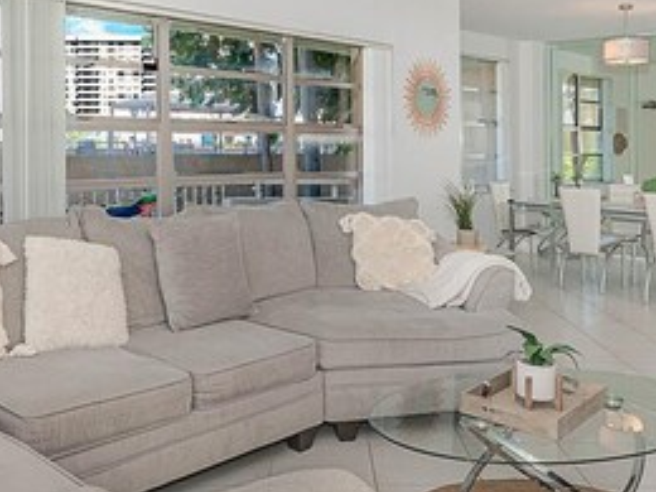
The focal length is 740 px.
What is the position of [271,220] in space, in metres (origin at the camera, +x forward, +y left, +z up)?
(4.05, 0.30, 0.15)

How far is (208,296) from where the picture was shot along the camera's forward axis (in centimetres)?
348

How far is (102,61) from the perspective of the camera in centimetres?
393

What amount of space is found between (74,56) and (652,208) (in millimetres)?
4621

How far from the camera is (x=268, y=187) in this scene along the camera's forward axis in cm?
486

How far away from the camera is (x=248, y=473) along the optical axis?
3166 millimetres

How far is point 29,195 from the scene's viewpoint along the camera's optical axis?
3.69 m

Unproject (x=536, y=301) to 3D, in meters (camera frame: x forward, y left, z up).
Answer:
(6.29, -1.76, -0.44)

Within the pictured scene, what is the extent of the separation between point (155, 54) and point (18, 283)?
1.66 meters

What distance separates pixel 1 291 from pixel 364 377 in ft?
5.01

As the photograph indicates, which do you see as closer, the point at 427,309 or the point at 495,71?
the point at 427,309

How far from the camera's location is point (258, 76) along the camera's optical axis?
4683 millimetres

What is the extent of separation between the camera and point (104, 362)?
286 centimetres

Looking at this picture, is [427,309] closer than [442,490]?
No

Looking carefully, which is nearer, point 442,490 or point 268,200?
point 442,490

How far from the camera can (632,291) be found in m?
6.66

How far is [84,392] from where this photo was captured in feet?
8.44

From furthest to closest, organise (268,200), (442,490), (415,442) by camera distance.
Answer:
(268,200)
(442,490)
(415,442)

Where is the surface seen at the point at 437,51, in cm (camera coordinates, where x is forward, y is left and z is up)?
(574, -88, 156)

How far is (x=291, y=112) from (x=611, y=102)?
561 centimetres

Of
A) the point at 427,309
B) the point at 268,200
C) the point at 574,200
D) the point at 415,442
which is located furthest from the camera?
the point at 574,200

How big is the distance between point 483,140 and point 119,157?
5.35m

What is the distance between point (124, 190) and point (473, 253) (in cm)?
194
